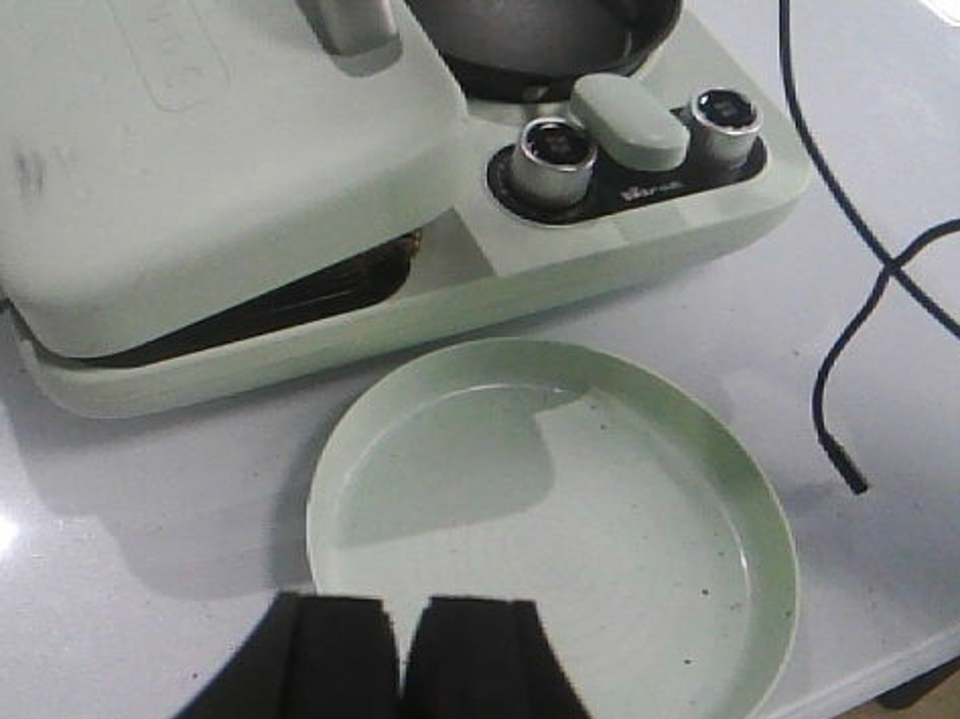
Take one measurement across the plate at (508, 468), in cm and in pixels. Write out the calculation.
Physical span ≈ 18.6 cm
Edge pixels: (349, 410), (789, 655)
Span in the image = √((789 - 349)² + (655 - 410)²) = 504 px
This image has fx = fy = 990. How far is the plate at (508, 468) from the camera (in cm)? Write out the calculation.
Depth = focal length × physical span / span in the image = 990 × 18.6 / 504 = 36.5 cm
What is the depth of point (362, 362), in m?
0.427
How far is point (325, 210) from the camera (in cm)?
32.4
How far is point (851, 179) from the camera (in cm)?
53.3
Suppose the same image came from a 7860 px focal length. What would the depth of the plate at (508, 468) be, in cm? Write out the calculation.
Depth = focal length × physical span / span in the image = 7860 × 18.6 / 504 = 290.1 cm
